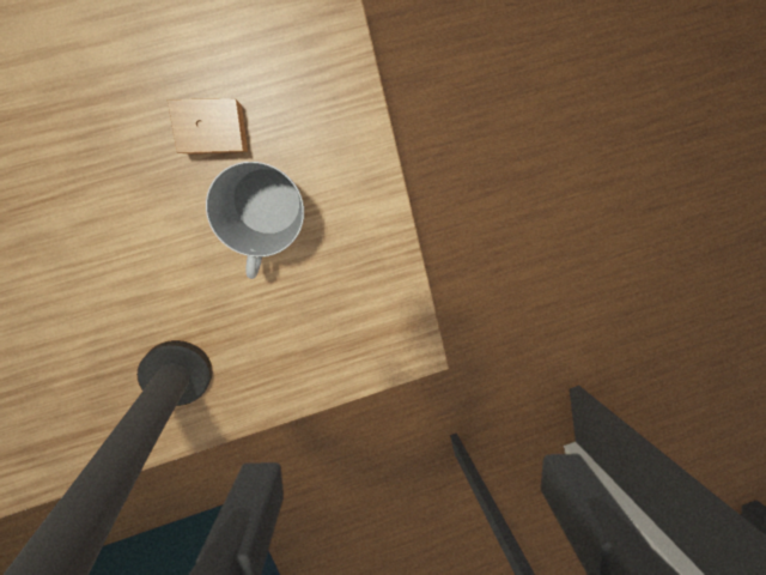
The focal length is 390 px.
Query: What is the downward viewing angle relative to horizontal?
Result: 71 degrees
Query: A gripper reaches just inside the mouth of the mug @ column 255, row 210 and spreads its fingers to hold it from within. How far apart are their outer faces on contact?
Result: 9.0 centimetres
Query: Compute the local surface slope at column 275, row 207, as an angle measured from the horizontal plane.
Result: 0 degrees
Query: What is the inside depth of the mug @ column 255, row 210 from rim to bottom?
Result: 10.9 centimetres
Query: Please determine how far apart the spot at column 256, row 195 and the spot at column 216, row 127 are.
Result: 8.7 centimetres
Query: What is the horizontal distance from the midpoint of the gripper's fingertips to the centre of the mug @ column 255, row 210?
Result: 9.0 centimetres
